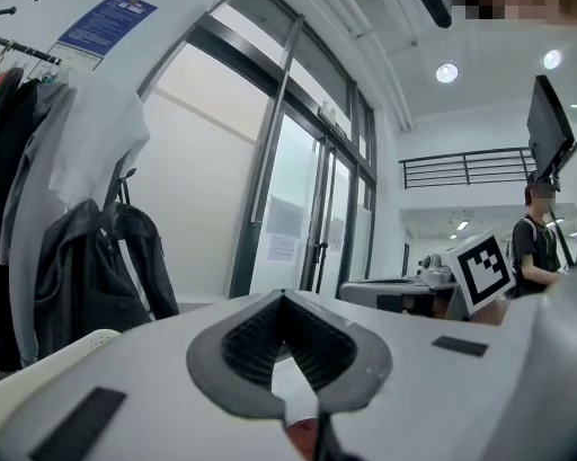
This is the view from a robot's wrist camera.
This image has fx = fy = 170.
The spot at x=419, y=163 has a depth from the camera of 348.3 centimeters.
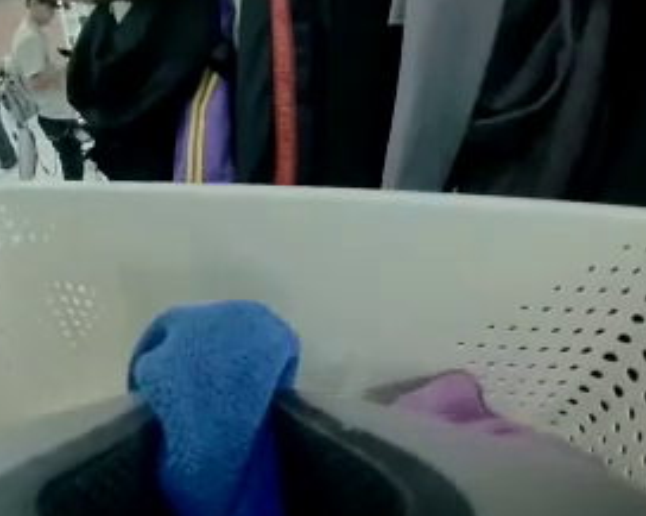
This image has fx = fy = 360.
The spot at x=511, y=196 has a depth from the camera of 34.2 centimeters.
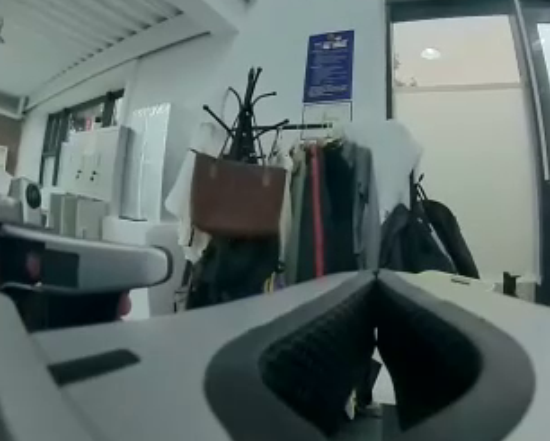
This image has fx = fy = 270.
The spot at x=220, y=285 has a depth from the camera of 98.4 centimeters.
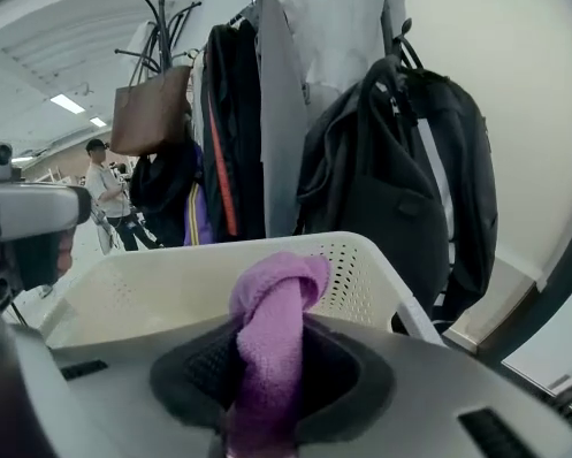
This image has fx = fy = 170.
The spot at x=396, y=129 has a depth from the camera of 19.4 centimeters.
